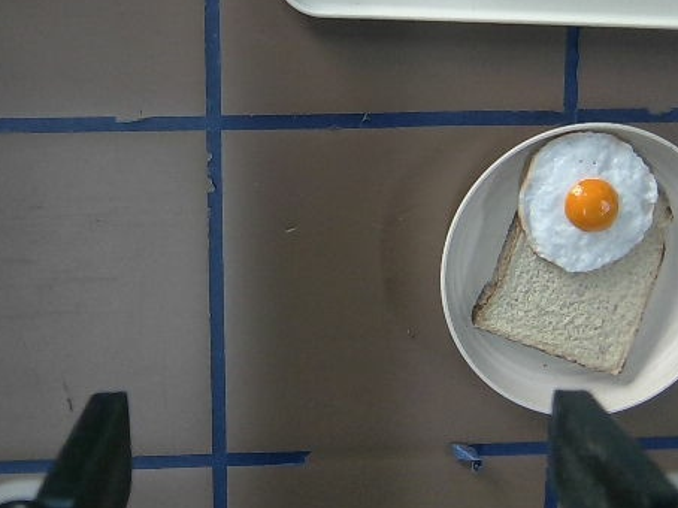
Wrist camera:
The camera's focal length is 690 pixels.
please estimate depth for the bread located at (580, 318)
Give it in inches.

18.3 inches

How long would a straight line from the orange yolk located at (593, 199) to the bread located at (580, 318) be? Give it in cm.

8.7 centimeters

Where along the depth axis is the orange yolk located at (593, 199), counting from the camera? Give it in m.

0.438 meters

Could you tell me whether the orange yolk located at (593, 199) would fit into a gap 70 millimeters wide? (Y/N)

Y

